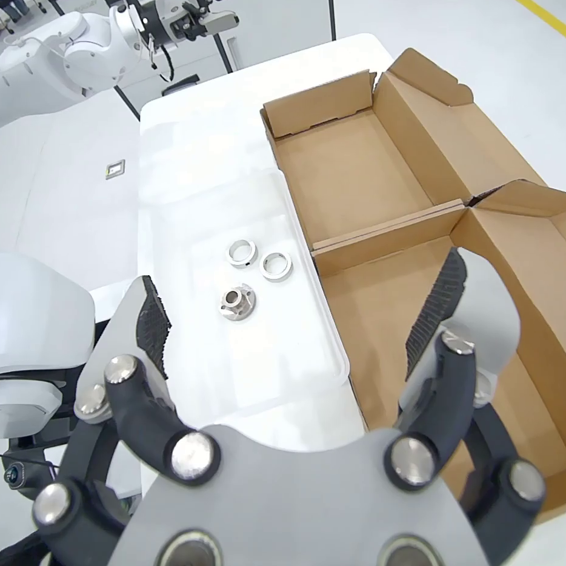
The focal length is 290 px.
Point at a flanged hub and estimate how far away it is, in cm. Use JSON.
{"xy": [236, 304], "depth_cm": 40.8}
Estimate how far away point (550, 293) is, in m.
0.33
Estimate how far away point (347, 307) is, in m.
0.40
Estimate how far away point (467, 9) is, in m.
1.83
